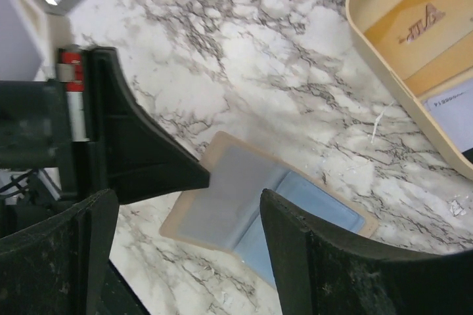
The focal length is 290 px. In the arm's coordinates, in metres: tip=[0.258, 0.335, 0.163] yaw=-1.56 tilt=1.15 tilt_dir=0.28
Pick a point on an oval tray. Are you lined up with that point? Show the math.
Oval tray: at (401, 92)
Where the gripper would land if it went straight down: (273, 204)
Offset right in the image: about 0.110 m
Offset up in the image: about 0.076 m
Image right, in the arm's axes = (cos(yaw), sin(yaw)) = (cos(-1.56), sin(-1.56)) = (0.011, -1.000)
Image up, in the arm's axes = (-sin(yaw), cos(yaw)) = (1.000, 0.011)
Move = offset right * image right + offset up * image up = 0.110 * (0.011, -1.000) + 0.076 * (1.000, 0.011) = (0.077, -0.109) m
New position = tip + move = (0.258, 0.335) + (0.077, -0.109) = (0.335, 0.226) m
Length of the move = sqrt(0.077^2 + (-0.109)^2) = 0.133 m
Lined up (within 0.02 m)? 0.133 >= 0.02, so no
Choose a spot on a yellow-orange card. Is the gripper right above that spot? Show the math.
Yellow-orange card: at (416, 36)
Where the gripper would land if it went straight down: (273, 204)
Offset right in the image: about 0.128 m
Offset up in the image: about 0.125 m
Image right, in the arm's axes = (cos(yaw), sin(yaw)) = (cos(-1.56), sin(-1.56)) = (0.011, -1.000)
Image up, in the arm's axes = (-sin(yaw), cos(yaw)) = (1.000, 0.011)
Move = offset right * image right + offset up * image up = 0.128 * (0.011, -1.000) + 0.125 * (1.000, 0.011) = (0.126, -0.127) m
New position = tip + move = (0.258, 0.335) + (0.126, -0.127) = (0.384, 0.208) m
Length of the move = sqrt(0.126^2 + (-0.127)^2) = 0.179 m
Lined up (within 0.02 m)? 0.179 >= 0.02, so no
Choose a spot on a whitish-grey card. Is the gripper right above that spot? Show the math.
Whitish-grey card: at (452, 111)
Where the gripper would land if it went straight down: (273, 204)
Offset right in the image: about 0.140 m
Offset up in the image: about 0.059 m
Image right, in the arm's axes = (cos(yaw), sin(yaw)) = (cos(-1.56), sin(-1.56)) = (0.011, -1.000)
Image up, in the arm's axes = (-sin(yaw), cos(yaw)) = (1.000, 0.011)
Move = offset right * image right + offset up * image up = 0.140 * (0.011, -1.000) + 0.059 * (1.000, 0.011) = (0.061, -0.139) m
New position = tip + move = (0.258, 0.335) + (0.061, -0.139) = (0.319, 0.196) m
Length of the move = sqrt(0.061^2 + (-0.139)^2) = 0.152 m
Lined up (within 0.02 m)? 0.152 >= 0.02, so no
